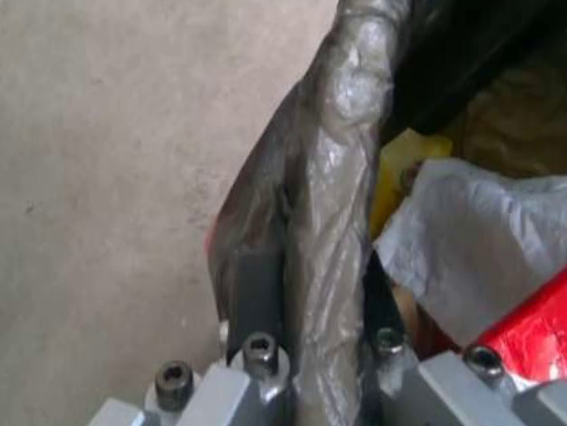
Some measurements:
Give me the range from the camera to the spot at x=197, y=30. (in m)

0.554 metres

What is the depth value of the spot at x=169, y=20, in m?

0.548 metres

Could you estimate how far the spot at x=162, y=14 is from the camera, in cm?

55.0 centimetres

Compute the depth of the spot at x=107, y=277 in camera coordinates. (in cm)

42.8 centimetres

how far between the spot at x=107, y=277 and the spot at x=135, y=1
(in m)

0.274 metres

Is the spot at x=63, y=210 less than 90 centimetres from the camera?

yes

